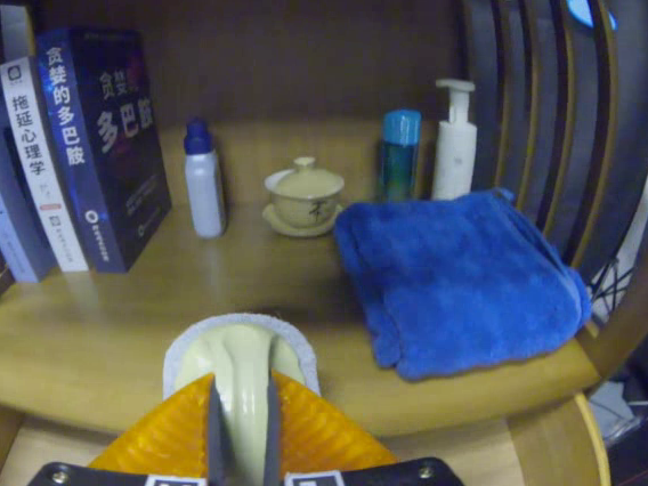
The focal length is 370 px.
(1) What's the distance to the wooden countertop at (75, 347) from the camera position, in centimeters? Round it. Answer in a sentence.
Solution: The wooden countertop at (75, 347) lies at roughly 23 centimeters from the camera.
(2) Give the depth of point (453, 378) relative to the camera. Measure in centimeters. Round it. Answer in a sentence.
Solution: Relative to the camera, point (453, 378) sits at a depth of 22 centimeters.
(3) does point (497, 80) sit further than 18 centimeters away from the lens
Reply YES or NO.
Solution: YES
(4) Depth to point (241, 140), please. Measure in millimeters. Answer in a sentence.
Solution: The camera sees point (241, 140) at a depth of 428 millimeters.
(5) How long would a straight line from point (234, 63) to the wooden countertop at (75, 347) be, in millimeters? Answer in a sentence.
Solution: distance from point (234, 63) to the wooden countertop at (75, 347) is roughly 373 millimeters
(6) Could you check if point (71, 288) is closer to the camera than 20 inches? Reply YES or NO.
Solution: YES
